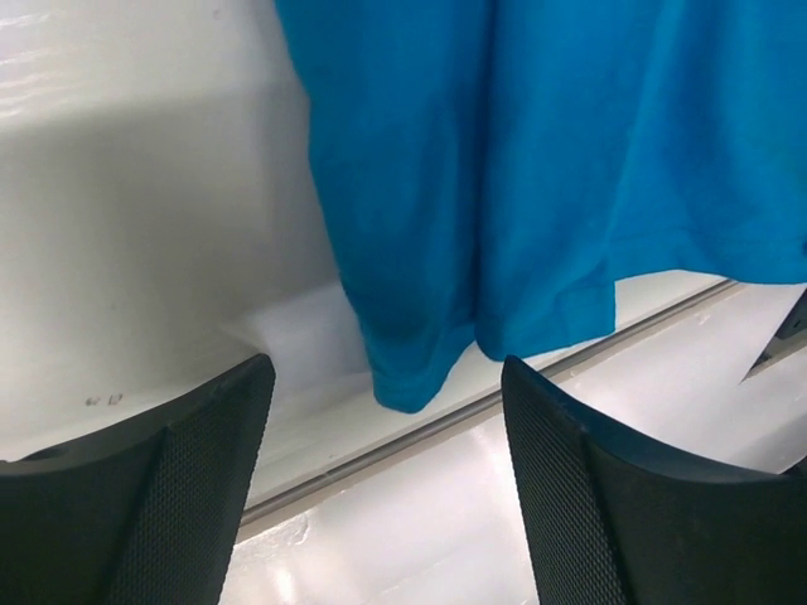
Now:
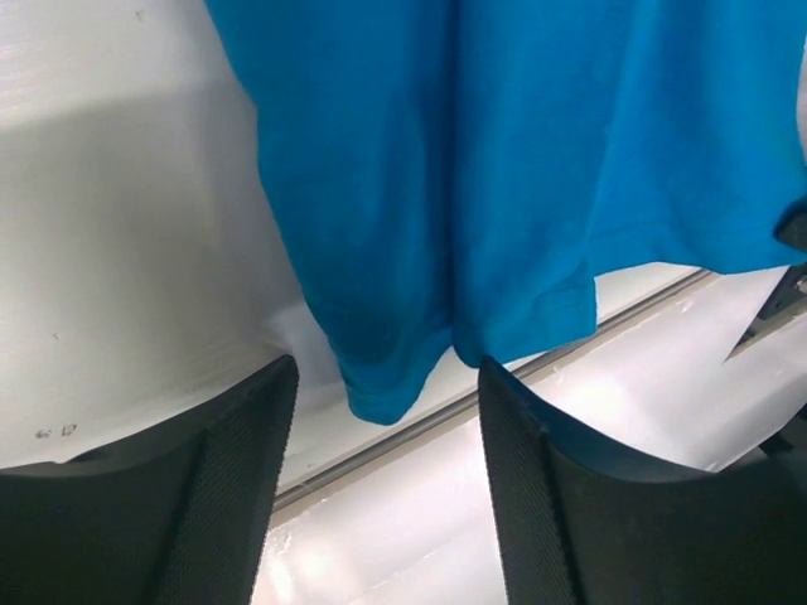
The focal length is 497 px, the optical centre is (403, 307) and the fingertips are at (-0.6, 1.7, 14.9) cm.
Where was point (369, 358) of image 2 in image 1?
[398, 342]
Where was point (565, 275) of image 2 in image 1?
[586, 273]
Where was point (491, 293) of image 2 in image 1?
[515, 286]
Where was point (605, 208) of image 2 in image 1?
[627, 213]
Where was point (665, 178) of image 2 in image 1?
[683, 187]
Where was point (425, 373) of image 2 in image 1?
[448, 365]
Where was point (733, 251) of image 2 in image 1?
[751, 261]
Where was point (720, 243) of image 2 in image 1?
[739, 252]
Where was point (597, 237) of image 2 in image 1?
[617, 241]
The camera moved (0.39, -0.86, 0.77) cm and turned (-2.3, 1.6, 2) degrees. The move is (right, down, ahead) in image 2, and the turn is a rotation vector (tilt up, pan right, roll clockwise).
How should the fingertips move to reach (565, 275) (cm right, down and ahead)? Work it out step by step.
Same point in image 1: (586, 273)
Lens distortion: small
With the camera's turn undone = (586, 273) rotated by (2.3, -1.6, -2) degrees = (569, 247)
Disparity in y = 247 - 275 = -28 px
Pixels from centre = 247 - 307 = -60 px
Depth = (focal length × move down - pixels from centre × move ahead) / disparity = (497 × (-0.86) - (-60) × 0.77) / (-28) = (-427.42 - (-46.2)) / (-28) = -381.22 / (-28) = 13.6 cm
Right of the camera = (x - centre x) × depth / focal length = (565 - 403) × 13.6 / 497 = 4.4 cm
Down from the camera = (y - centre y) × depth / focal length = (275 - 307) × 13.6 / 497 = -0.9 cm
Offset = (right, down, depth) - fingertips = (4.4, -0.9, 13.6) - (-0.6, 1.7, 14.9) = (5.0, -2.6, -1.3) cm
Between the fingers? no
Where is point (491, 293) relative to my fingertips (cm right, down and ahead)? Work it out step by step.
Same point in image 1: (515, 286)
Lens distortion: small
With the camera's turn undone = (515, 286) rotated by (2.3, -1.6, -2) degrees = (500, 263)
Disparity in y = 263 - 293 = -30 px
Pixels from centre = 263 - 307 = -44 px
Depth = (focal length × move down - pixels from centre × move ahead) / disparity = (497 × (-0.86) - (-44) × 0.77) / (-30) = (-427.42 - (-33.88)) / (-30) = -393.54 / (-30) = 13.1 cm
Right of the camera = (x - centre x) × depth / focal length = (491 - 403) × 13.1 / 497 = 2.3 cm
Down from the camera = (y - centre y) × depth / focal length = (293 - 307) × 13.1 / 497 = -0.4 cm
Offset = (right, down, depth) - fingertips = (2.3, -0.4, 13.1) - (-0.6, 1.7, 14.9) = (2.9, -2.1, -1.8) cm
Between the fingers? no
